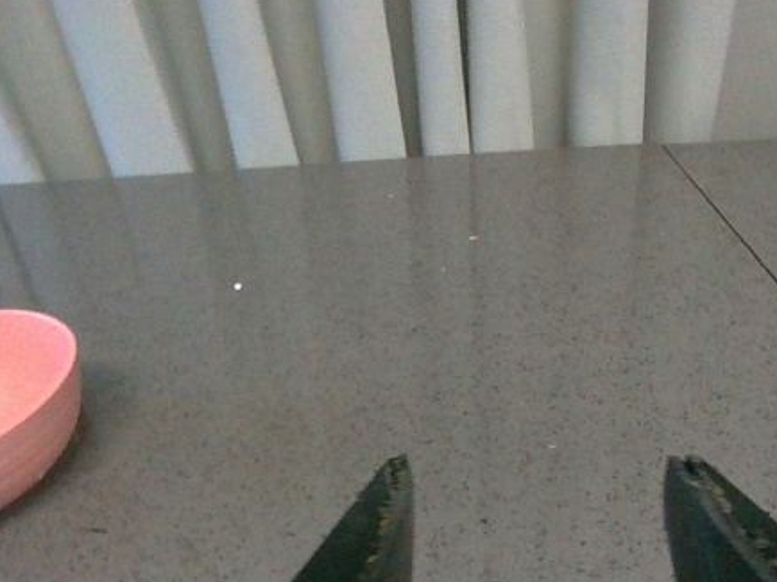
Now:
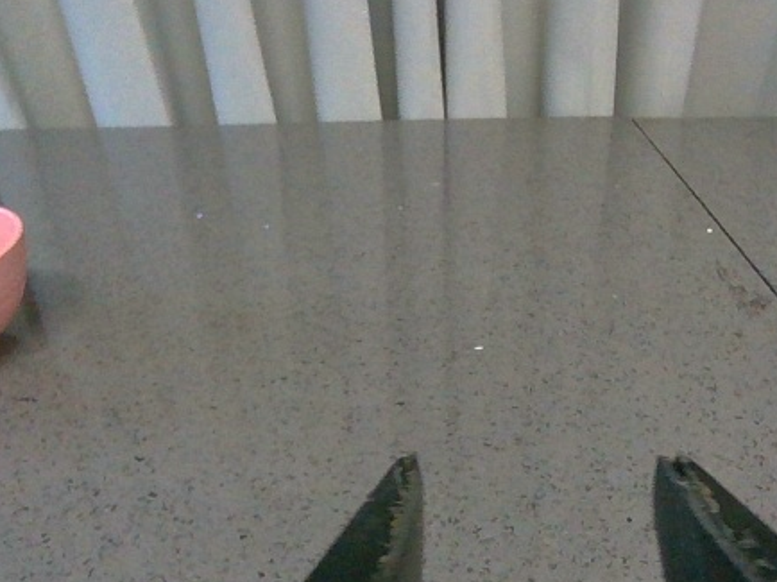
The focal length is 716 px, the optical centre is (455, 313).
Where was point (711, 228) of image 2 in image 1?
[766, 283]
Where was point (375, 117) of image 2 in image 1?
[399, 154]
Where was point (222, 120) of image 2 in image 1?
[242, 164]
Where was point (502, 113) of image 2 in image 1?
[529, 145]
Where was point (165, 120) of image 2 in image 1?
[184, 166]
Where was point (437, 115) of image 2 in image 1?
[463, 149]
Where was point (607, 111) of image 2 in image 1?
[637, 138]
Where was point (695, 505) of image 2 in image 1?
on the gripper
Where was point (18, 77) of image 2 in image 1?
[31, 129]
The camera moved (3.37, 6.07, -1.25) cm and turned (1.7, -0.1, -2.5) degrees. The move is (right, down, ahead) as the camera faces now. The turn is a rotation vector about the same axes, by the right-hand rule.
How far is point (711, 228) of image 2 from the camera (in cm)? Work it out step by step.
In image 1: (766, 283)
Lens distortion: small
Corrected for the turn = (766, 283) rotated by (-1.7, 0.1, 2.5) degrees = (768, 318)
Parallax in y = 318 - 228 = 90 px
Pixels from centre = 318 - 313 = 5 px
Depth = (focal length × move down - pixels from centre × move ahead) / parallax = (716 × 6.07 - 5 × (-1.25)) / 90 = (4346.12 - (-6.25)) / 90 = 4352.37 / 90 = 48.4 cm
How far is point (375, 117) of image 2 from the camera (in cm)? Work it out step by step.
In image 1: (399, 154)
Lens distortion: small
Corrected for the turn = (399, 154) rotated by (-1.7, 0.1, 2.5) degrees = (407, 174)
Parallax in y = 174 - 117 = 57 px
Pixels from centre = 174 - 313 = -139 px
Depth = (focal length × move down - pixels from centre × move ahead) / parallax = (716 × 6.07 - (-139) × (-1.25)) / 57 = (4346.12 - 173.75) / 57 = 4172.37 / 57 = 73.2 cm
